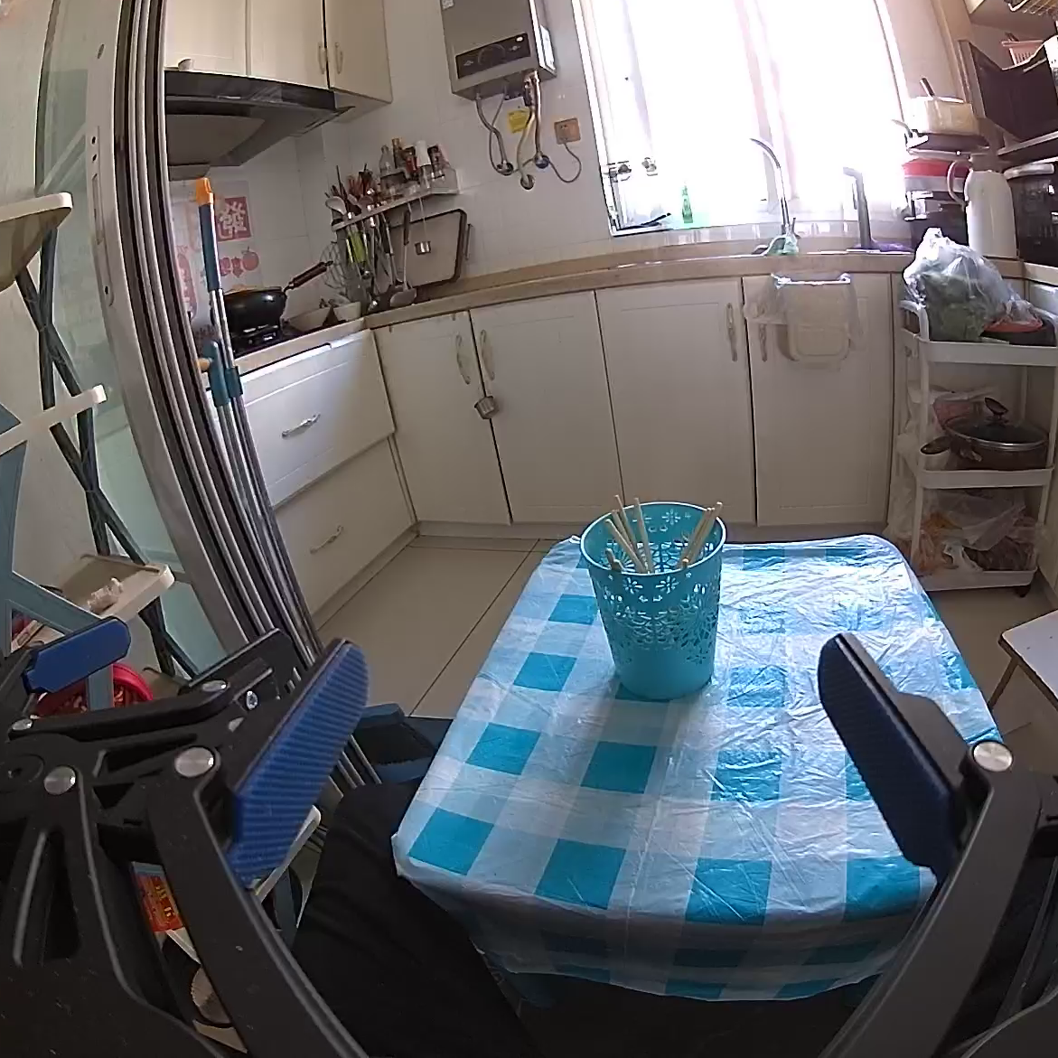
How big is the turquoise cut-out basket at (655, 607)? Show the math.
Actual size ≈ 19.4 cm
Edge pixels: (652, 502), (652, 699)
Size in pixels = 699 - 502 = 197 px
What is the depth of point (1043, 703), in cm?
77.4
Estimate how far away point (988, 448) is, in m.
0.95
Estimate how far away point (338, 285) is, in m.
1.93
